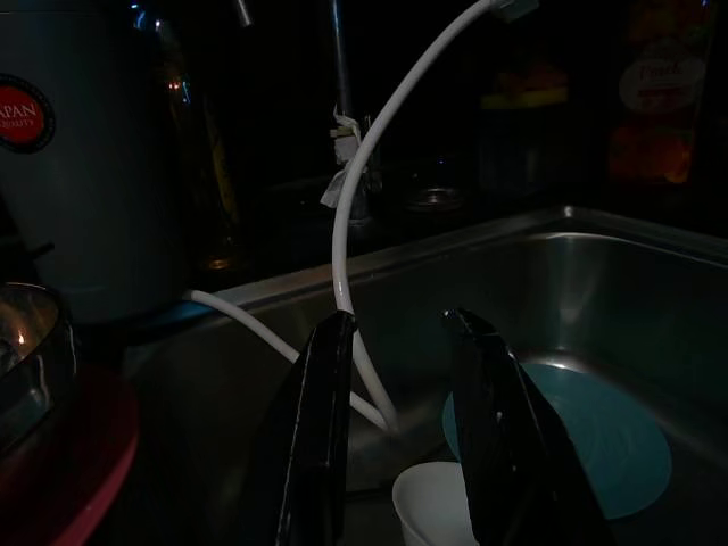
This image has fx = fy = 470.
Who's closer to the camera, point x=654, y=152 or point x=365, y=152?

Point x=365, y=152 is in front.

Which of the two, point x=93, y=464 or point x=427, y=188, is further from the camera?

That's point x=427, y=188.

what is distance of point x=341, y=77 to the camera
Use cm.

Its depth is about 46.7 cm.

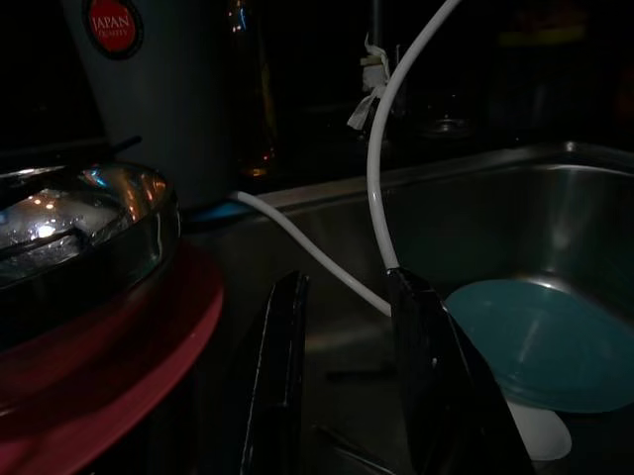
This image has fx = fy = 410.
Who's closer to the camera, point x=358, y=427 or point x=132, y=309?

Point x=132, y=309 is in front.

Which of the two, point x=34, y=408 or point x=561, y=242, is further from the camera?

That's point x=561, y=242.

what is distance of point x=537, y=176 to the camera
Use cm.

Its depth is about 51.9 cm.

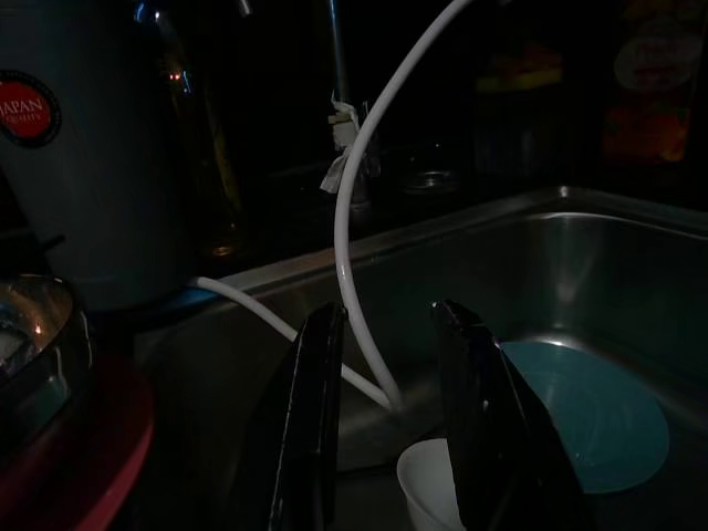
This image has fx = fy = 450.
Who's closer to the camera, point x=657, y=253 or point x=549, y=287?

Point x=657, y=253 is in front.

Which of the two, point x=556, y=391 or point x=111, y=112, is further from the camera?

That's point x=556, y=391.

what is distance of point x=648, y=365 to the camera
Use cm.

Its depth is about 50.0 cm.

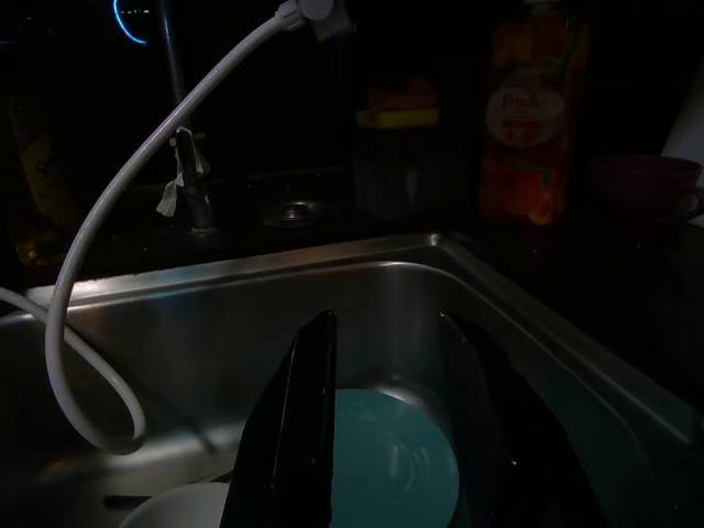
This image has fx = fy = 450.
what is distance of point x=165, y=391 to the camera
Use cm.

Its depth is about 47.2 cm.

